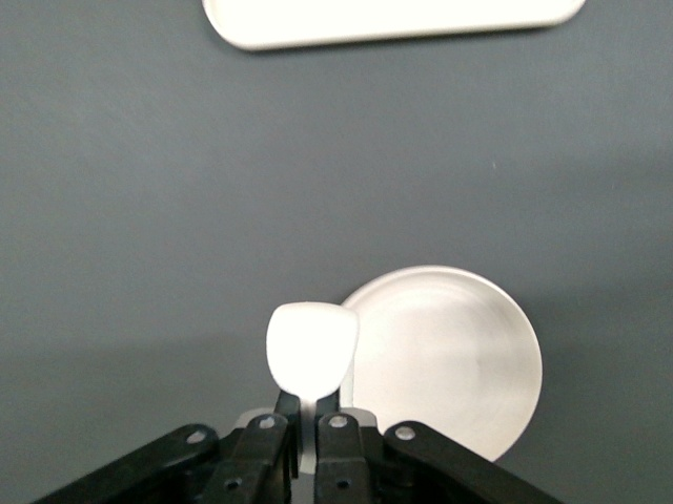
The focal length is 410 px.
1. The white spatula at pixel x=311, y=350 to pixel x=346, y=48, how far, in metres? Return JSON.
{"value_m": 0.284}
2. depth of the plate at pixel x=451, y=362
[metres] Return JSON.
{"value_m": 0.377}
3. Pixel x=64, y=223 from the plate at pixel x=451, y=362, distance, in metres? Return JSON.
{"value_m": 0.364}
4. Give me the depth of the white spatula at pixel x=311, y=350. [metres] Return JSON.
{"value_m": 0.138}
5. Length of the straight line joining pixel x=314, y=393 and pixel x=181, y=130, in metres? Return JSON.
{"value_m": 0.282}
6. Distance of pixel x=357, y=108 relative to pixel x=375, y=154, in metres? Return JSON.
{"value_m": 0.041}
7. Tell me which of pixel x=181, y=130 and pixel x=314, y=393 sits nearer to the lens. Return JSON.
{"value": "pixel x=314, y=393"}
